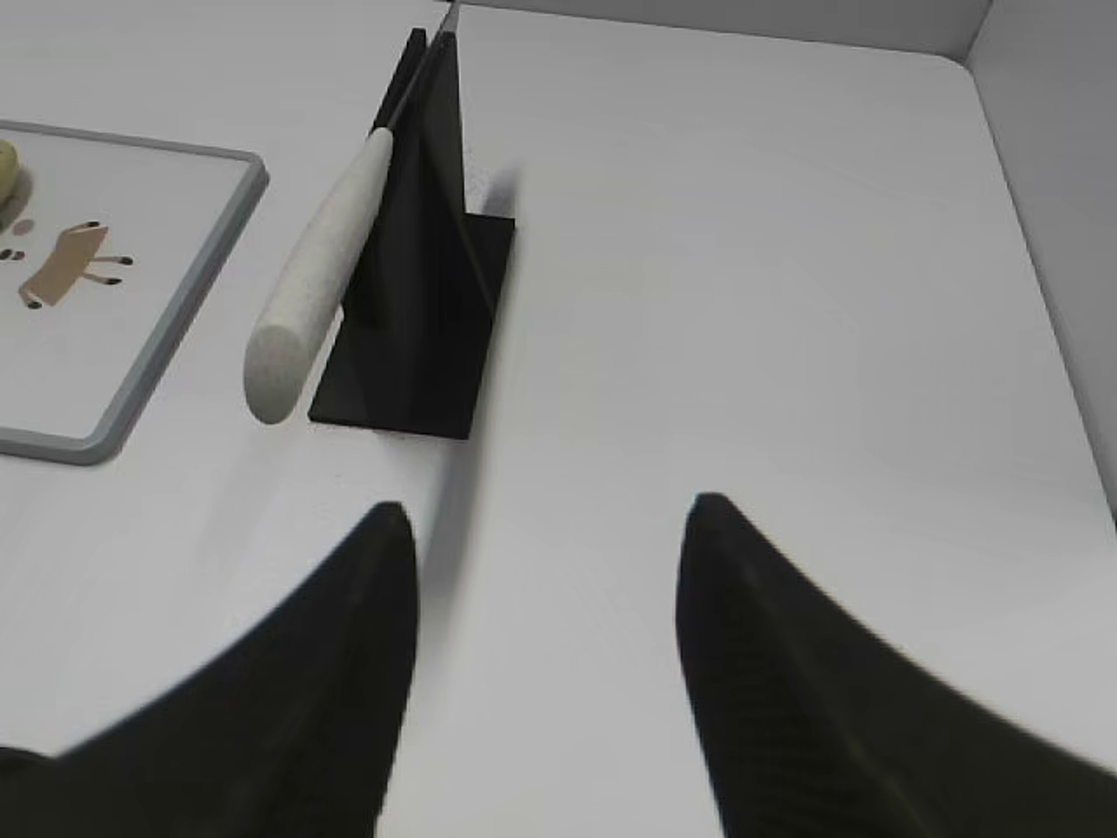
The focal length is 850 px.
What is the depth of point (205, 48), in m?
0.598
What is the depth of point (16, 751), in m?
0.323
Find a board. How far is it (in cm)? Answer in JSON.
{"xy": [117, 226], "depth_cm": 48.6}
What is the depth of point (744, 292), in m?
0.484
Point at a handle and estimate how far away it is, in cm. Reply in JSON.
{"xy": [297, 318], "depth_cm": 26.3}
